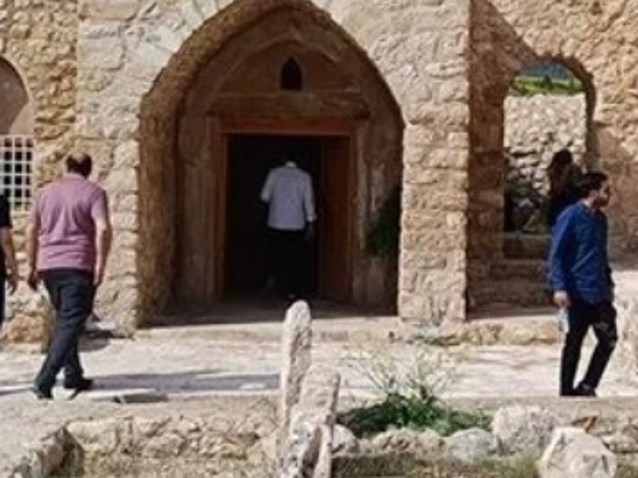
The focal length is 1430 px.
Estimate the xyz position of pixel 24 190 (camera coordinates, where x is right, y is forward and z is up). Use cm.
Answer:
(-329, 1580, 54)

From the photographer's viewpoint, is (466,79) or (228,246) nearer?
(466,79)

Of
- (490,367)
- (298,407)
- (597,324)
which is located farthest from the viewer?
(490,367)

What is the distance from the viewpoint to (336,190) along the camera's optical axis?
49.3ft

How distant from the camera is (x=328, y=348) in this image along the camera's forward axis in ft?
40.0

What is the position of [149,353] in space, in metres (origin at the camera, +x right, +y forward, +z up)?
(-1.40, 11.76, -0.95)

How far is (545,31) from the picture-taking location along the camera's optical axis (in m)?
15.9

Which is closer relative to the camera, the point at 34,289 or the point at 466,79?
the point at 34,289

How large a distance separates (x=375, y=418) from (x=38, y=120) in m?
8.40

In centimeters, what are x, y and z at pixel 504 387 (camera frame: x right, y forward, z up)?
(132, 1029, -106)

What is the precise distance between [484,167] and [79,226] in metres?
7.32

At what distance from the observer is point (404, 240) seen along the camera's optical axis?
12.7m

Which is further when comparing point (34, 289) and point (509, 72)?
point (509, 72)

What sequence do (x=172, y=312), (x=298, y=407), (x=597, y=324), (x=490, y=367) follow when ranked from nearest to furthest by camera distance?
(x=298, y=407) → (x=597, y=324) → (x=490, y=367) → (x=172, y=312)

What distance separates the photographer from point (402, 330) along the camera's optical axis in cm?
1254

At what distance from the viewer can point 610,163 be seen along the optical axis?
16.0 meters

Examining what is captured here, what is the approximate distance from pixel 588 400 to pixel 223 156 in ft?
23.2

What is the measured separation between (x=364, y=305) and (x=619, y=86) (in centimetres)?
404

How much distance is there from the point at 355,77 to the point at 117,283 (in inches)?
134

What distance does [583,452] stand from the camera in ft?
20.6

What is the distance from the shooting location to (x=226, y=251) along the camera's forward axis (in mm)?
16182

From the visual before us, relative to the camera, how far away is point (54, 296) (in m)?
9.24

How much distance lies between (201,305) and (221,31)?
288 cm
